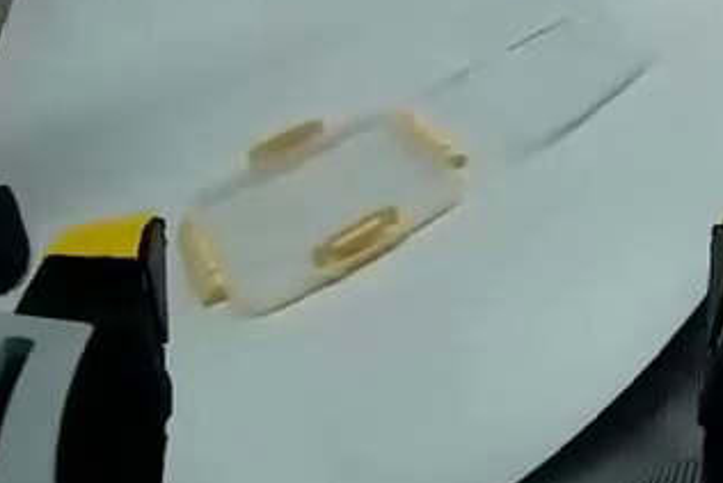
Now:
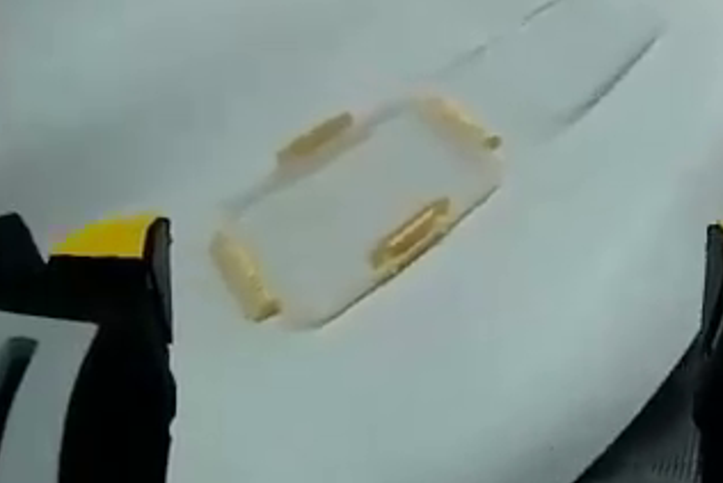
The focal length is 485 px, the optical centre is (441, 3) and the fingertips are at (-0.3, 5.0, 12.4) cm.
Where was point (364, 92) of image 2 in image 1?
[341, 104]
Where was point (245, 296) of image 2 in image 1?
[199, 281]
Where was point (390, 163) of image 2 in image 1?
[353, 172]
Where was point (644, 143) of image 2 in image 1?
[616, 172]
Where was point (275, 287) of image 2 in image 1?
[228, 276]
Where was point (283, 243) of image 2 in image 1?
[246, 237]
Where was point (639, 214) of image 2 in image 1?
[601, 240]
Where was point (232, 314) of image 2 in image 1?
[187, 298]
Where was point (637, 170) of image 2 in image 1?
[605, 198]
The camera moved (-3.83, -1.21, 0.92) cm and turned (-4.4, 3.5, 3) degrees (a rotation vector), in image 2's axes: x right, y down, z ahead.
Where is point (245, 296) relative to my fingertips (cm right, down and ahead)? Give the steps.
Same point in image 1: (199, 281)
Lens distortion: too large to triangulate
Estimated depth ≈ 23.4 cm
Right of the camera ≈ -11.7 cm
Down from the camera ≈ 17.5 cm
From the fingertips = (right, down, depth) − fingertips = (-11.7, 17.5, 23.4) − (-0.3, 5.0, 12.4) = (-11.4, 12.5, 11.0) cm
Between the fingers? no
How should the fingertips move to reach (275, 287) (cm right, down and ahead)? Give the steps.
Same point in image 1: (228, 276)
Lens distortion: too large to triangulate
Estimated depth ≈ 24.2 cm
Right of the camera ≈ -9.9 cm
Down from the camera ≈ 17.0 cm
From the fingertips = (right, down, depth) − fingertips = (-9.9, 17.0, 24.2) − (-0.3, 5.0, 12.4) = (-9.6, 12.0, 11.8) cm
Between the fingers? no
